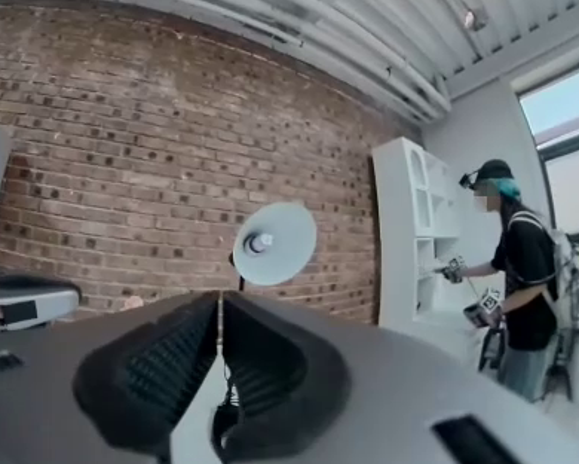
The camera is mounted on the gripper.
Given 2000mm, is pixel (x=275, y=2) nearer the camera than that? Return JSON.
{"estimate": true}
Say the depth of pixel (x=144, y=156). In millimetres, please. Return JSON.
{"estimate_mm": 783}
Can you estimate how far pixel (x=294, y=94) is from pixel (x=275, y=2)? In millimetres, please. Return JSON.
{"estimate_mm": 705}
